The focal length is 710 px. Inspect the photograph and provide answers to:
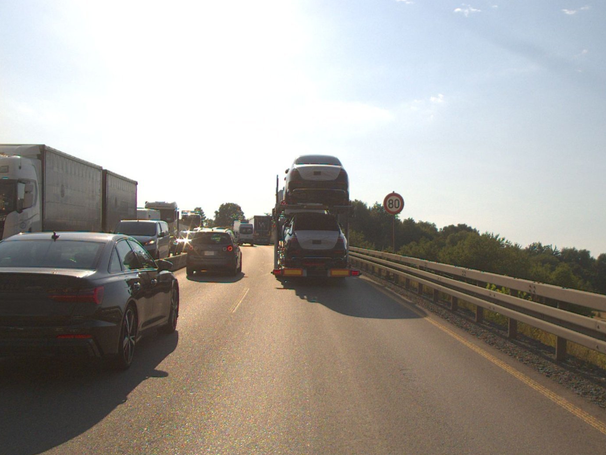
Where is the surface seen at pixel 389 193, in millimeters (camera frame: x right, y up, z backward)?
(3058, 1150, -25088)

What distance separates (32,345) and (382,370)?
3.81m

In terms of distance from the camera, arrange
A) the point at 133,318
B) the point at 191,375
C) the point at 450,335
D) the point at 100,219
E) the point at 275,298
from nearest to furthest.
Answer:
the point at 191,375 → the point at 133,318 → the point at 450,335 → the point at 275,298 → the point at 100,219

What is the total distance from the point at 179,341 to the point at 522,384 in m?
4.74

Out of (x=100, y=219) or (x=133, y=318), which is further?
(x=100, y=219)

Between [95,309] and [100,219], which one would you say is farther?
[100,219]

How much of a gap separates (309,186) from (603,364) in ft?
39.3

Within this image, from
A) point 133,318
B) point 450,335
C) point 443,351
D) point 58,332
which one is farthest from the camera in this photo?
point 450,335

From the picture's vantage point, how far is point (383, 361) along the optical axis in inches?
335

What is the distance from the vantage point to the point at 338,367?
809cm

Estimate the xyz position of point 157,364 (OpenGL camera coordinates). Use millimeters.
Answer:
(-1679, -1512, -8245)

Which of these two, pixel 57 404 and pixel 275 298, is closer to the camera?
pixel 57 404

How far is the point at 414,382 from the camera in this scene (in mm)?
7430

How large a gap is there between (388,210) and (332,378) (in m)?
17.9

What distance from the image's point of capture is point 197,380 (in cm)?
732

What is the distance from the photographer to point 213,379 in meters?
7.29

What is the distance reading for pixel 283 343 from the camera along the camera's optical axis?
9892mm

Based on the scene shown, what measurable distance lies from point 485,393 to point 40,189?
62.8 ft

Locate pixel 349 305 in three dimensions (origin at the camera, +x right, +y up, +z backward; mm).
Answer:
(1001, -1611, -15300)

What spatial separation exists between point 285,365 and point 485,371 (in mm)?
2284

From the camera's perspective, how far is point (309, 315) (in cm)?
1336

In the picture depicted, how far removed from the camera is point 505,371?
26.1 ft

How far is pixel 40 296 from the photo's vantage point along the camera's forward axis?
6.25m
